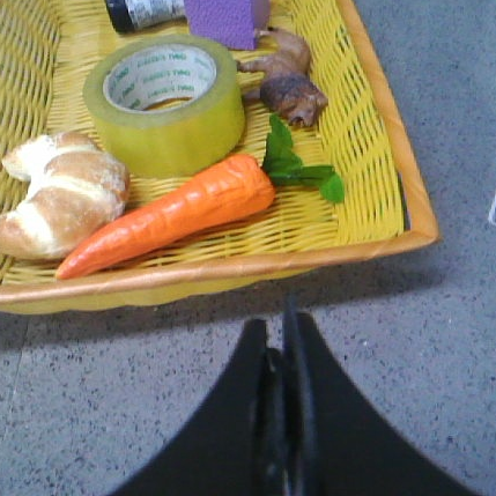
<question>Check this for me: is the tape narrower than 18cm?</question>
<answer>Yes.</answer>
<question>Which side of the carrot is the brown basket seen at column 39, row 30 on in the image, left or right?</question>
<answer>Left.</answer>
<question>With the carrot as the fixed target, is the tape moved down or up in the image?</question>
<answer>Down.</answer>
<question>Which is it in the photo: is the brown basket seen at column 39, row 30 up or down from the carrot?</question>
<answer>Up.</answer>
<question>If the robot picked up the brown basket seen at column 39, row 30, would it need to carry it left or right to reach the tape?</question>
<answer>Right.</answer>
